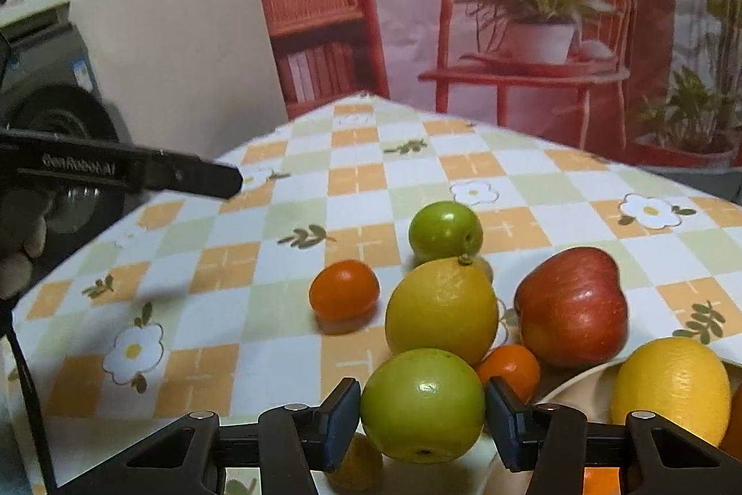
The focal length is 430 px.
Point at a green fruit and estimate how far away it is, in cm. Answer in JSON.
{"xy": [423, 406], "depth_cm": 12.4}
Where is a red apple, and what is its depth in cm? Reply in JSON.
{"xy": [570, 308], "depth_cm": 18.9}
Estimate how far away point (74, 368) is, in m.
0.245
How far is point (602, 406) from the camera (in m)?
0.187
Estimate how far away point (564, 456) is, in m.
0.075
